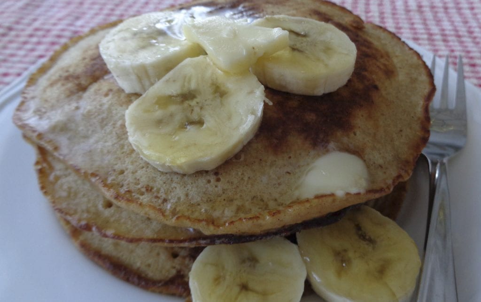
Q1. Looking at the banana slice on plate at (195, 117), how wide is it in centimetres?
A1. approx. 3.4 cm

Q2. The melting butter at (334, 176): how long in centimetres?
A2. approx. 1.8 cm

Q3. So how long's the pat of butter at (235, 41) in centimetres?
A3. approx. 2.6 cm

